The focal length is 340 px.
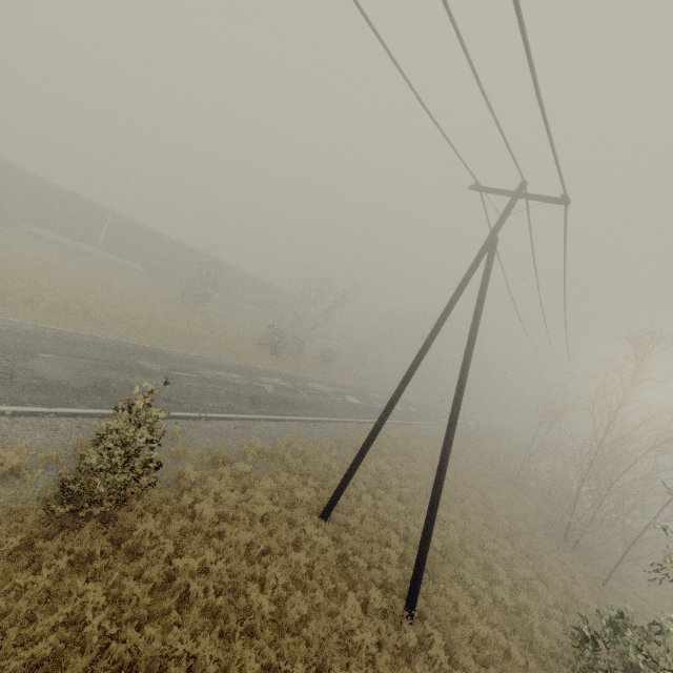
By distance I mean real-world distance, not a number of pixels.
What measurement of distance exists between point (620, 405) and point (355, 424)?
1485 cm

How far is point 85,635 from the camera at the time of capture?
5.52 m

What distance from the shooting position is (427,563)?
11.8m

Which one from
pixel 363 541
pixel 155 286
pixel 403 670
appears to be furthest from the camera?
pixel 155 286

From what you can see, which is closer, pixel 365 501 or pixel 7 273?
pixel 365 501

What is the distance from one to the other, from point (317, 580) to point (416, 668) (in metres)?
2.83

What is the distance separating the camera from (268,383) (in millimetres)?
21906

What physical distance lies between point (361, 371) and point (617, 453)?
30.1 meters

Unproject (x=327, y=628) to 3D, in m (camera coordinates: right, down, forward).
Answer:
(-0.21, 6.82, 7.86)

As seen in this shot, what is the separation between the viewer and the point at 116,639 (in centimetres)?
576

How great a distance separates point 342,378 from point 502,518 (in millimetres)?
20402

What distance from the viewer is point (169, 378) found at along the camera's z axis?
15.7m

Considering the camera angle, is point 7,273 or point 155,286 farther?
point 155,286

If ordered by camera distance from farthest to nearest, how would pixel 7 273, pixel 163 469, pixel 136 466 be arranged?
pixel 7 273
pixel 163 469
pixel 136 466

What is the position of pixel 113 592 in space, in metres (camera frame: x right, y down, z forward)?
(-4.21, 4.82, 6.34)

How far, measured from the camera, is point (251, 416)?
53.1ft

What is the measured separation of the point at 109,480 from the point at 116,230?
33.7 m

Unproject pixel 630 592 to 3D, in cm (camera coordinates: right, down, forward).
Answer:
(1509, 1315, 1728)

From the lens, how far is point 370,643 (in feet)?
24.8

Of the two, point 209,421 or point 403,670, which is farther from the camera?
point 209,421

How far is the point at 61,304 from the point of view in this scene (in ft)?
58.8
